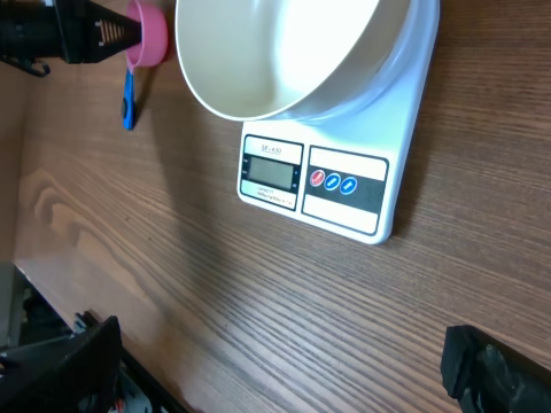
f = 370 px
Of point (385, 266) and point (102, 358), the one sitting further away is point (385, 266).
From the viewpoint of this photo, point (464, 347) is 87 millimeters away.
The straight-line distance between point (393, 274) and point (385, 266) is 8 millimeters.
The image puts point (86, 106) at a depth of 609 millimeters.
